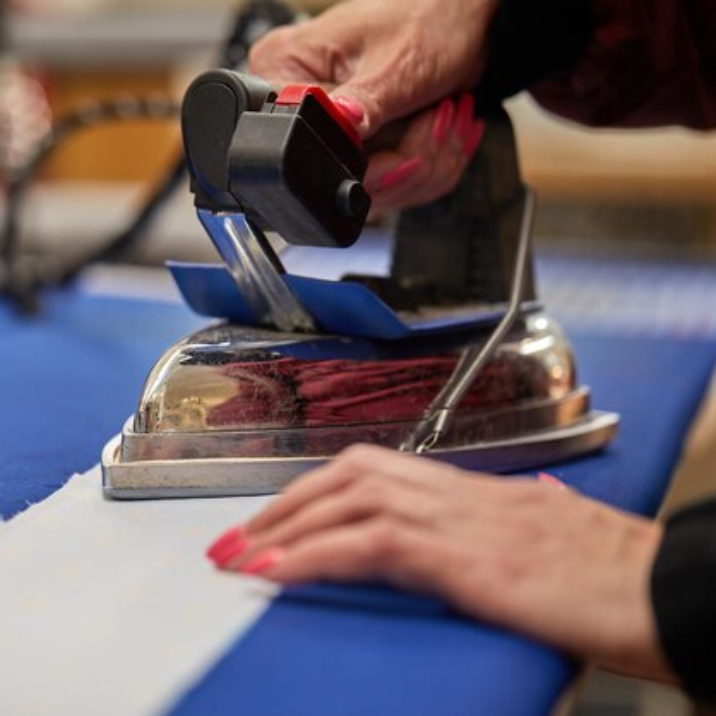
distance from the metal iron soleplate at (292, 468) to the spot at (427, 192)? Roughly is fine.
Just about 0.18 m.

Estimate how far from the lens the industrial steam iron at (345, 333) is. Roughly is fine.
Close to 0.86 m.

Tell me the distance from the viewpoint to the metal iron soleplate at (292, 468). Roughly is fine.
0.81 m or so.

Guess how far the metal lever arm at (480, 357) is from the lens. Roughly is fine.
0.86 m or so.

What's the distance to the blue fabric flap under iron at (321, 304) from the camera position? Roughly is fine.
The depth is 0.84 m.

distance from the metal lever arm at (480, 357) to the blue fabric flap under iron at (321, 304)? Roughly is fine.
Roughly 0.07 m.

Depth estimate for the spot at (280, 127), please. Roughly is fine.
Somewhere near 0.76 m.

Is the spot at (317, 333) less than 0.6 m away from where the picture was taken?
no

